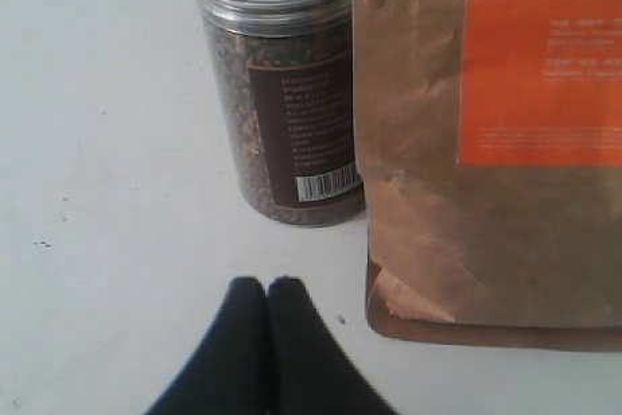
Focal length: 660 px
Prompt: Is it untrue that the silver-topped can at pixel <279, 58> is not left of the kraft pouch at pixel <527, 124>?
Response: yes

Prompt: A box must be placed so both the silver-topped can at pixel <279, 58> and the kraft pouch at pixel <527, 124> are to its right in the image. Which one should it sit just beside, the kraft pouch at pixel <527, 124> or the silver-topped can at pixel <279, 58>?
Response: the silver-topped can

